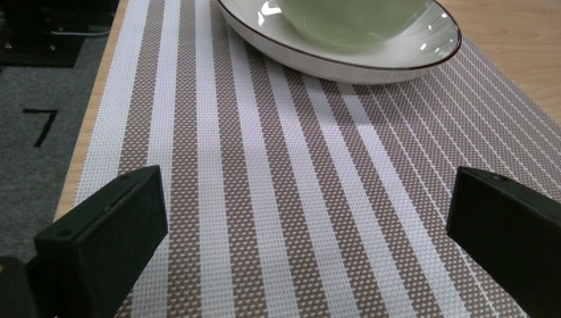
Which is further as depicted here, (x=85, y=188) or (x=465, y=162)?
(x=465, y=162)

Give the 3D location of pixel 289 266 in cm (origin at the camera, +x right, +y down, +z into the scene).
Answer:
(0.3, 4.2, 11.3)

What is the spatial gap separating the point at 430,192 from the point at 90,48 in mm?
1404

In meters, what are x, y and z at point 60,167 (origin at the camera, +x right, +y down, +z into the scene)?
(-0.635, 0.024, 0.821)

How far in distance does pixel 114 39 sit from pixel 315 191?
0.531 ft

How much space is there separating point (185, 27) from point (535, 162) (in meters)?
0.248

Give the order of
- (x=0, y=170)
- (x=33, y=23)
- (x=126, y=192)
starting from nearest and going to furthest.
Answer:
(x=126, y=192)
(x=0, y=170)
(x=33, y=23)

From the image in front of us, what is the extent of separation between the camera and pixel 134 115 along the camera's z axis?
0.482 ft

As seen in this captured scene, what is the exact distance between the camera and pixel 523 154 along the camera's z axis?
18.0cm

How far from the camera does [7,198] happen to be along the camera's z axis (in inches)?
29.19

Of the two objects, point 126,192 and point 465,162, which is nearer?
point 126,192

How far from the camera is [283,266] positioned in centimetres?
11.2

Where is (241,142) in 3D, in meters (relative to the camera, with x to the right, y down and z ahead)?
(-0.020, -0.009, 0.148)

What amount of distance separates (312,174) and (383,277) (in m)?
0.055

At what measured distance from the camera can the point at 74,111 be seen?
37.55 inches

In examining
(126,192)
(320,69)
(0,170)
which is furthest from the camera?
(0,170)

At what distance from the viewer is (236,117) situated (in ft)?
0.519

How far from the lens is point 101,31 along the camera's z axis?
1221mm

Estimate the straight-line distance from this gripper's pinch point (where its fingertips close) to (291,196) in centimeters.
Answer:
2.2

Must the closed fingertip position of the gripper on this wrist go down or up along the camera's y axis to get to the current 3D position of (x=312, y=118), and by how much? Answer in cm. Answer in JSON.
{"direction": "up", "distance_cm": 3.1}

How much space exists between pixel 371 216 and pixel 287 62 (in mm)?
96

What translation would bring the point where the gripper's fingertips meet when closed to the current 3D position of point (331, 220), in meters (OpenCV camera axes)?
(0.013, 0.020, 0.015)

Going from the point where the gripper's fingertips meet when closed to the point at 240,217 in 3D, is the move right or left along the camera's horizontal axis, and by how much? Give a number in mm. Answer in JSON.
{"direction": "left", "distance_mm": 27}

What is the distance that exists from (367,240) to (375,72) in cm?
8.9

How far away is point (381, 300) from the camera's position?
0.363 feet

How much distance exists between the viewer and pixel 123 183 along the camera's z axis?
0.236 feet

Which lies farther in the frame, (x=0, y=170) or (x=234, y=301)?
(x=0, y=170)
